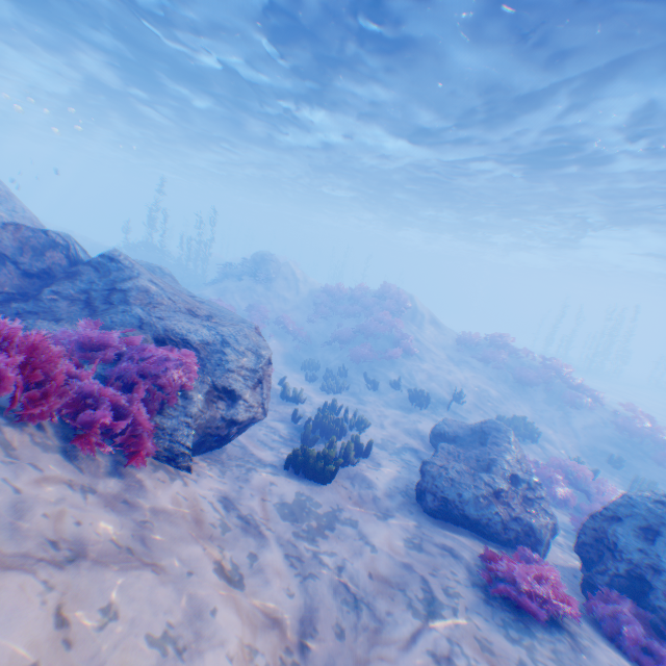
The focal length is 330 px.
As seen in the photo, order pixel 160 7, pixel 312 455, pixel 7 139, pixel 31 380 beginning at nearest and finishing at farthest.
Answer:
pixel 31 380 < pixel 312 455 < pixel 160 7 < pixel 7 139

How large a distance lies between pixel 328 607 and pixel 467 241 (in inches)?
2006

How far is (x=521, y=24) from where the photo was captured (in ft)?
31.1

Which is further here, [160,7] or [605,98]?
[160,7]

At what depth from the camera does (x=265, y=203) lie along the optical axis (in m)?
59.5

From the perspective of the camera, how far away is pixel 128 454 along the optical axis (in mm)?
4402

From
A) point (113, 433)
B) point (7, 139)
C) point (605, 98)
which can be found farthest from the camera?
point (7, 139)

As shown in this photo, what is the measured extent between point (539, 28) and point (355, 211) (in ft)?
123

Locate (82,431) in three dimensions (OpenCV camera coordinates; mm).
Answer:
(-3182, 1250, 4234)

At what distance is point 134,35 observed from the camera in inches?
591

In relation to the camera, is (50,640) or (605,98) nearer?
(50,640)

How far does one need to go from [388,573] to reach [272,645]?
7.16 ft

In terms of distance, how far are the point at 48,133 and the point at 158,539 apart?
60.6 meters

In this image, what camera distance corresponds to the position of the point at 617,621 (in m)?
4.88

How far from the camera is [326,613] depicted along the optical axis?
12.6 feet

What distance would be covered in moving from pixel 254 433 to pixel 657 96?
1669 centimetres

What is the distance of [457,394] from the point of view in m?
15.5

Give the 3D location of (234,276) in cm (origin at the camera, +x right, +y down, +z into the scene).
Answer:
(-758, -437, 2566)

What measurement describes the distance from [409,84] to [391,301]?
12.5 meters

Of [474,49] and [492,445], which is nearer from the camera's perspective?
[492,445]

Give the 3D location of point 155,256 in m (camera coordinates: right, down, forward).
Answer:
(-16.30, -7.03, 30.59)

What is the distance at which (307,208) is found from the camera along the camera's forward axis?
53656 mm

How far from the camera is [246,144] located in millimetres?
27141
